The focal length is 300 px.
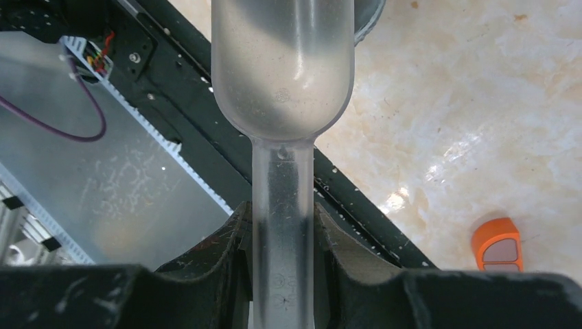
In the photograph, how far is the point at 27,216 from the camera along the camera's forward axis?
0.629m

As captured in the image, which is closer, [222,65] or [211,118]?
[222,65]

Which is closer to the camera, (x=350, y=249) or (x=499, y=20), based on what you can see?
(x=350, y=249)

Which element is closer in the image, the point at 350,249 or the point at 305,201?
the point at 350,249

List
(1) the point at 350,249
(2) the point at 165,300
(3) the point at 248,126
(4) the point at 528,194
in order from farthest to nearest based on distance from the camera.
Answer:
(4) the point at 528,194
(3) the point at 248,126
(1) the point at 350,249
(2) the point at 165,300

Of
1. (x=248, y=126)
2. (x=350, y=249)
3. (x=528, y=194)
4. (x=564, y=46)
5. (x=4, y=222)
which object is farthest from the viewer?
(x=4, y=222)

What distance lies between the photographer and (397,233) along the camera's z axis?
357 mm

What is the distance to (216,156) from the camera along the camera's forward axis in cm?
40.6

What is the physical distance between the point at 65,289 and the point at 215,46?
105 millimetres

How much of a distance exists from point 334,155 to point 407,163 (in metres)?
0.081

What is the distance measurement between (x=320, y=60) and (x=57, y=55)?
545 mm

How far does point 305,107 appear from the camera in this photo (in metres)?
0.111

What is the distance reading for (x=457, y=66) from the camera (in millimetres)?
282

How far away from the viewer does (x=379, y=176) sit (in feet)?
1.117

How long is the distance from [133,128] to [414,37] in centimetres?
40.2

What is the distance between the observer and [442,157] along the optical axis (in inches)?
12.23

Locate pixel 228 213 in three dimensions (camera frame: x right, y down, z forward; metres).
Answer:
(-0.091, 0.068, 0.431)

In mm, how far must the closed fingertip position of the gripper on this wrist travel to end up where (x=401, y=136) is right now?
216

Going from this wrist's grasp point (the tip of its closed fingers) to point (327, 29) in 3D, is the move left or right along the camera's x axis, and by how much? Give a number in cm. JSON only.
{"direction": "right", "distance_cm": 1.7}

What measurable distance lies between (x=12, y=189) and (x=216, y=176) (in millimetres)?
527

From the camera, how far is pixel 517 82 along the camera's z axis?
26.8 cm

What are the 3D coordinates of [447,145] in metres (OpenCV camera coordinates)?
(0.162, -0.022, 0.305)

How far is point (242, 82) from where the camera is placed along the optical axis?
112mm

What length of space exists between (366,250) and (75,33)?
1.483 feet

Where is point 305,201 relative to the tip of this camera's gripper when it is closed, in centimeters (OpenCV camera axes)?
(1.0, -0.7, -3.5)

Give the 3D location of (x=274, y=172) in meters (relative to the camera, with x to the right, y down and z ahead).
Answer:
(-0.006, 0.002, 0.113)

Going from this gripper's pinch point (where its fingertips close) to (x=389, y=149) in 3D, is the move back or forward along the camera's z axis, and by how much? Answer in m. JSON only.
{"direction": "forward", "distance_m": 0.179}
